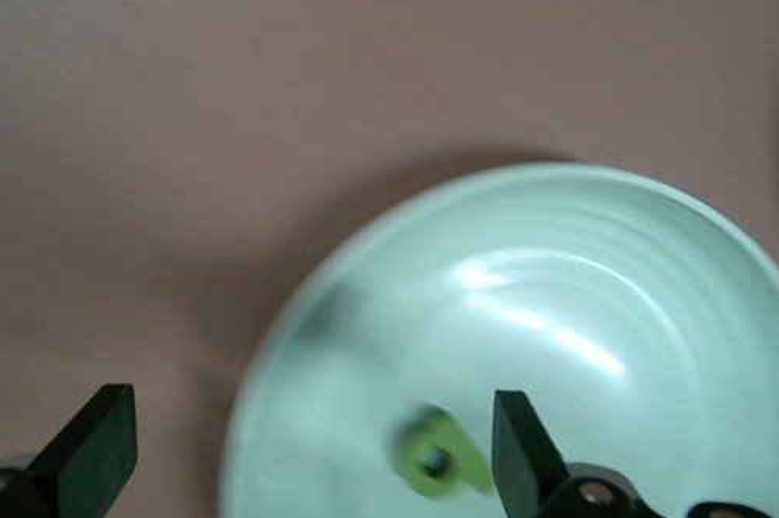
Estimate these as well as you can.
Distance from the claw tips to the green letter at 442,452 is estimated at 6 centimetres.
